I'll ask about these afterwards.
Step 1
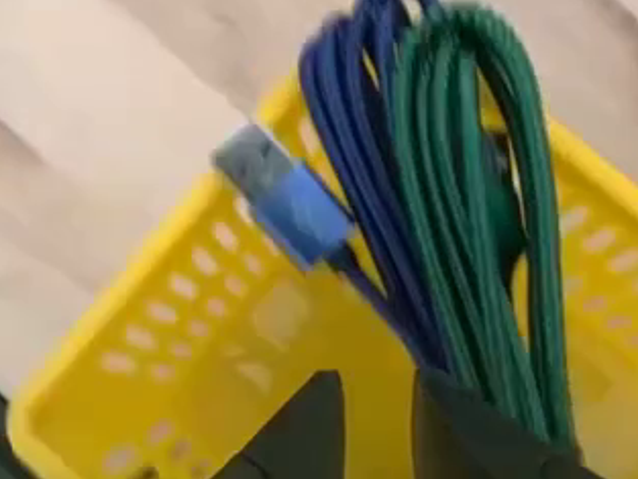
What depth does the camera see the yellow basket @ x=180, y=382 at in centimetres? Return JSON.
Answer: {"estimate_cm": 16.6}
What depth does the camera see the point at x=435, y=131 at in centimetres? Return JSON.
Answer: {"estimate_cm": 11.2}
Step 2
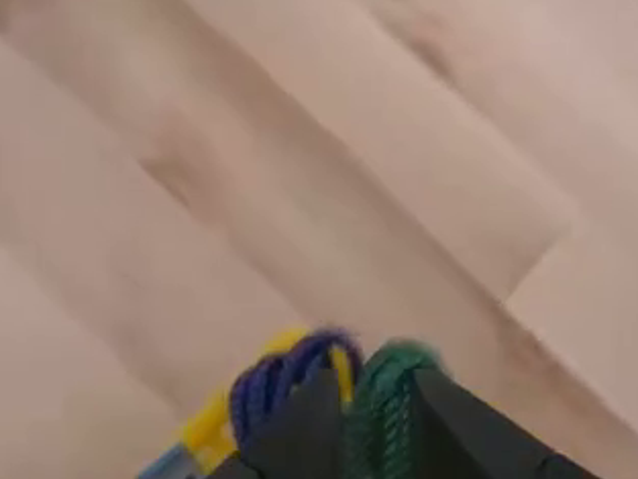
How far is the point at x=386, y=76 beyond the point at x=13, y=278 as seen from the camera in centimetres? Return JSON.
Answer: {"estimate_cm": 3.5}
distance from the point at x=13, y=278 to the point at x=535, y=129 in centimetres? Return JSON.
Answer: {"estimate_cm": 17.6}
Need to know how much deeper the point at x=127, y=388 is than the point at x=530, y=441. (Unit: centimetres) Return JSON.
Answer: {"estimate_cm": 11.3}
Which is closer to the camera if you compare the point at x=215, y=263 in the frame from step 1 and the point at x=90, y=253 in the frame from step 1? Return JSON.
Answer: {"estimate": "point at x=215, y=263 in the frame from step 1"}
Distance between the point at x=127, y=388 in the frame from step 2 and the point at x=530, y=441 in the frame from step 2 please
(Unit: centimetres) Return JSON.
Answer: {"estimate_cm": 14.0}
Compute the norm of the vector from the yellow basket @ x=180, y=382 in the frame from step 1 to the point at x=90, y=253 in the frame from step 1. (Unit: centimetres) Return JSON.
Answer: {"estimate_cm": 4.9}
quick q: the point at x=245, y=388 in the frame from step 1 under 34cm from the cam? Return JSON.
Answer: {"estimate": true}
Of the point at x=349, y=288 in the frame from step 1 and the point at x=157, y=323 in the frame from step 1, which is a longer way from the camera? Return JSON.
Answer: {"estimate": "point at x=349, y=288 in the frame from step 1"}
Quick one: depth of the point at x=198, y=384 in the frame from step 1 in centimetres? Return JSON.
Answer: {"estimate_cm": 17.4}
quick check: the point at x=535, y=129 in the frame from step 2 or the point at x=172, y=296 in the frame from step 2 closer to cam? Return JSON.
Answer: {"estimate": "point at x=172, y=296 in the frame from step 2"}
